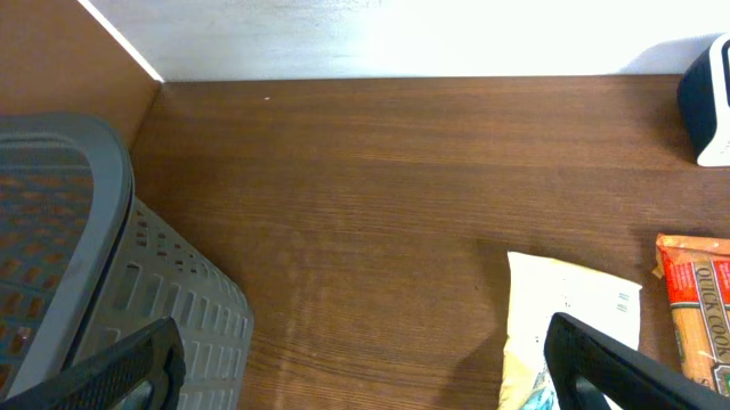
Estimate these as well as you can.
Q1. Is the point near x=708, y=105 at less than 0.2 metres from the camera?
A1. no

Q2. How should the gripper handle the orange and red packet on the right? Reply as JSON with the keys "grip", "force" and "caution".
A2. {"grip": "close the fingers across the narrow width of the packet", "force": "gentle", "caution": "avoid squeezing hard or bending it, as the wrapper could tear or the contents could break"}

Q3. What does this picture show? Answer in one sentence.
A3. It shows a gripper's view of a brown wooden surface with a grey plastic basket, two packets and part of a dark blue and white object.

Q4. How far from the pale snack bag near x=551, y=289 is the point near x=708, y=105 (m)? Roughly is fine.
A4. 0.28 metres

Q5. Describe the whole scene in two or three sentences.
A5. A brown wood-grain surface holds a grey plastic basket with slotted sides on the left and two packets on the right, one pale and one orange and red. A dark blue and white object is partly visible at the upper right. Two black gripper fingers reach in from the bottom of the view.

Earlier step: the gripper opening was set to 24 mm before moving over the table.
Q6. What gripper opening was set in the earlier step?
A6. The gripper opening was set to 24 mm.

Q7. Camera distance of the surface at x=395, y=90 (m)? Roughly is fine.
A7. 0.56 metres

